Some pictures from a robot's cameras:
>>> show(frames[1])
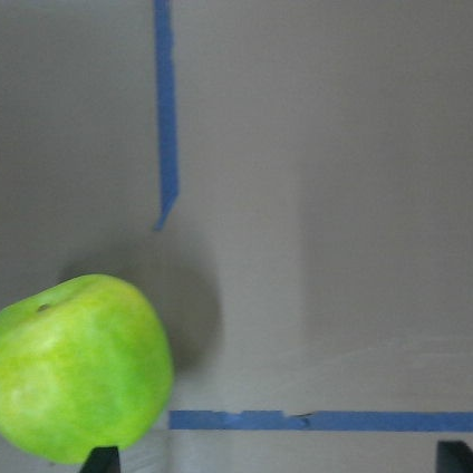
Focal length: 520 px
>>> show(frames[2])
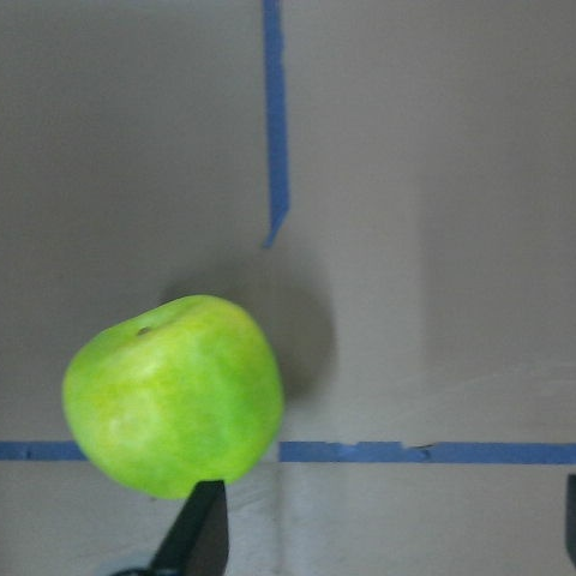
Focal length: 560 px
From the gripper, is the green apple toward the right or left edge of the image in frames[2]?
left
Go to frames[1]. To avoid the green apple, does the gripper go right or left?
right
